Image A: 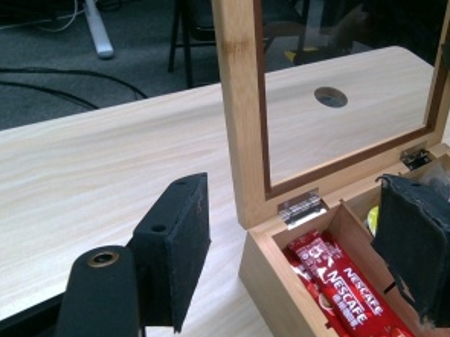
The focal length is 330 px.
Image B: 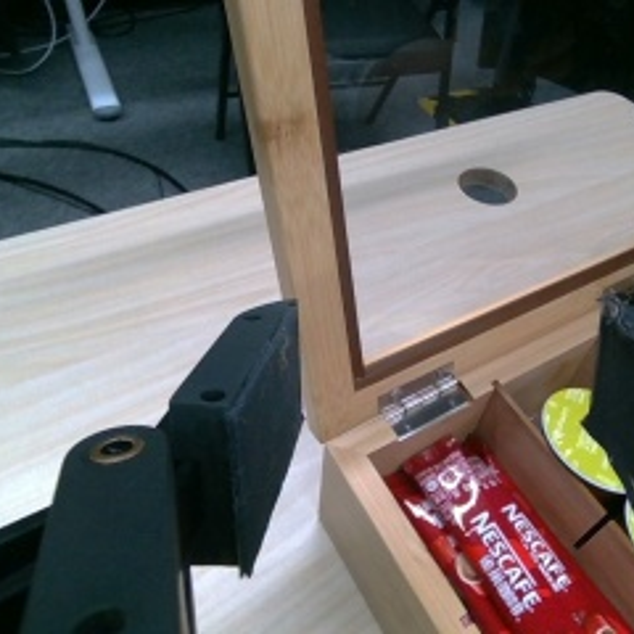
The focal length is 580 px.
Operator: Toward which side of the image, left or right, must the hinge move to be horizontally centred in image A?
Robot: Left.
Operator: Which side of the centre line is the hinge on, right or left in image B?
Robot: Right.
